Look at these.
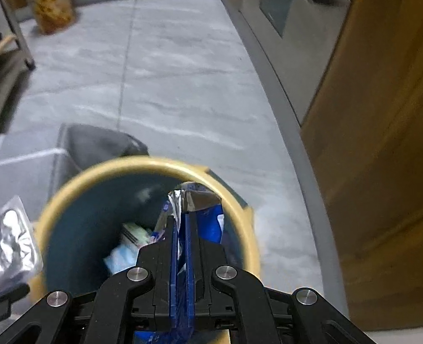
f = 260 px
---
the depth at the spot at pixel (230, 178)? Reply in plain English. Around 613 mm.
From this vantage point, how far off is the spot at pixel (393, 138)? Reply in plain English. That's 283 mm.
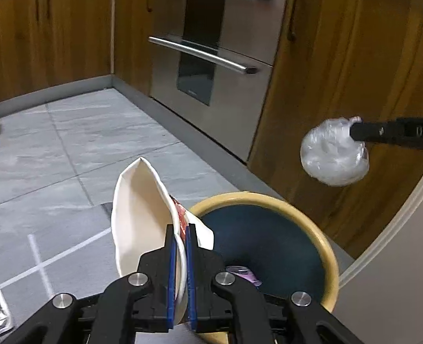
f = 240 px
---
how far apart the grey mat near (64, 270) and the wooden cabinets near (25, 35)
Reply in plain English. Just about 1233 mm.
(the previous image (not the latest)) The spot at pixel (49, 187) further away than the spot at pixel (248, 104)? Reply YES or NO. NO
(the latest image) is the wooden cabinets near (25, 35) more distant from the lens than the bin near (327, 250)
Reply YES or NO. YES
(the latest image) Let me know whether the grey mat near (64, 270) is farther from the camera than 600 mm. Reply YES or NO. NO
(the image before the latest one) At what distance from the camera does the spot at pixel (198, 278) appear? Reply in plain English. 81 mm, roughly.
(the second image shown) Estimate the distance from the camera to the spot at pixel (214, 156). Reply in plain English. I'd estimate 858 mm.
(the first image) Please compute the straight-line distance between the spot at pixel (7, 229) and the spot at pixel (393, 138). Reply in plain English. It comes to 430 mm.
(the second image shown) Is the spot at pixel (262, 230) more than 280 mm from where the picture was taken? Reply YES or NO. YES
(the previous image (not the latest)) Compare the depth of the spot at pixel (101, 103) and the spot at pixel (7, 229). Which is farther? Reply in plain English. That would be the spot at pixel (101, 103).
